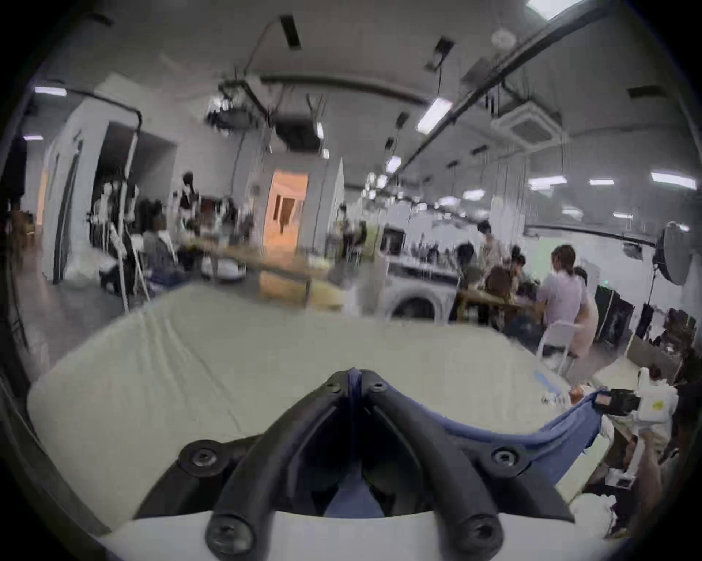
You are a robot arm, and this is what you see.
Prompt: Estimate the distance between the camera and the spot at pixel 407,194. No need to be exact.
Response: 25 ft

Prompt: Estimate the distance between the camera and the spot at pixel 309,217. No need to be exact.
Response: 19 ft

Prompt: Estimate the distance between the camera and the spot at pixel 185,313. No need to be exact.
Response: 2 ft

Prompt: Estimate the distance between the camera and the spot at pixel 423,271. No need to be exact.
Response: 5 ft

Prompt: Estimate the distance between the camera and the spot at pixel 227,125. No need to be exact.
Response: 12 ft

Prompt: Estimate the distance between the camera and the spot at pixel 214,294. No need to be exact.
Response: 3 ft

